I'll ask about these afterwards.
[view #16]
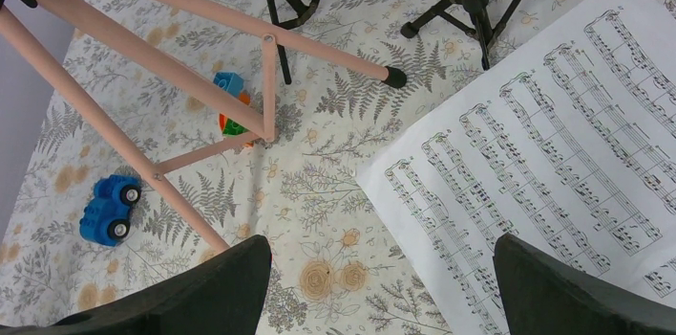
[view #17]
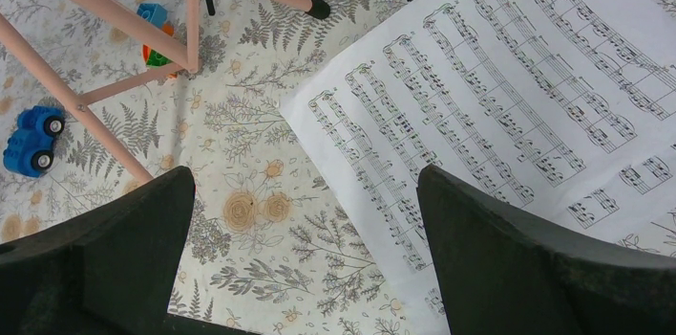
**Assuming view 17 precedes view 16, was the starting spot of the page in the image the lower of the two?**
no

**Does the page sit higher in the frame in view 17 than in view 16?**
yes

